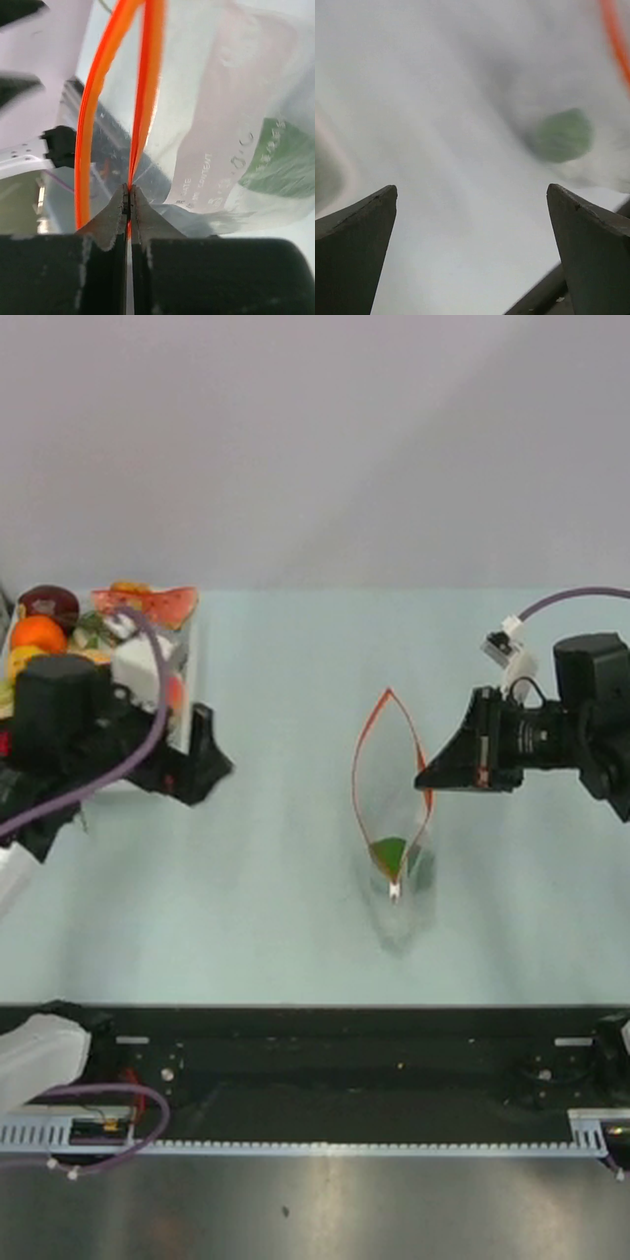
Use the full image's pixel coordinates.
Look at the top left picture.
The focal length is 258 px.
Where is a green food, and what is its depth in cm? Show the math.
Position in the image: (283, 165)
Opposite edges: (276, 196), (302, 131)
Size in pixels = sqrt((302 - 276)^2 + (196 - 131)^2) = 70 px
True size ≈ 8.4 cm
Depth = focal length * true size / size in pixels = 258 * 8.4 / 70 = 31.0 cm
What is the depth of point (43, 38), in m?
0.695
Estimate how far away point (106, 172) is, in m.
0.642
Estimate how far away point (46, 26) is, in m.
0.678
